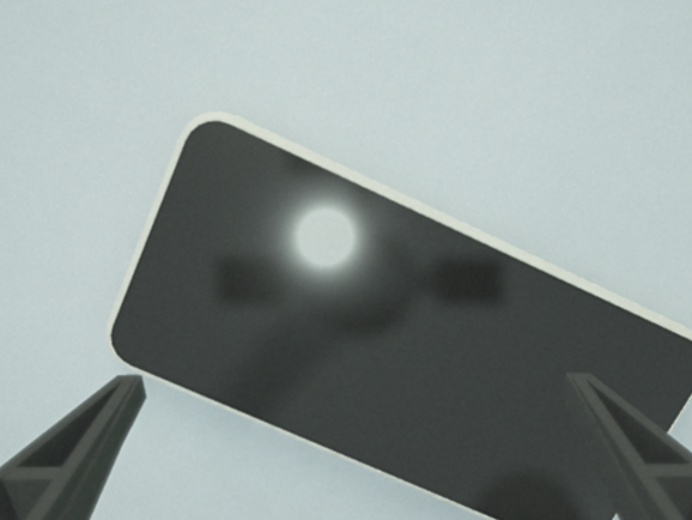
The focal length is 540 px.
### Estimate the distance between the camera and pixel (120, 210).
135 millimeters

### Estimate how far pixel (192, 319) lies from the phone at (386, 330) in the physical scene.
47 millimeters

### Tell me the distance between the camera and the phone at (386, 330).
131 millimeters

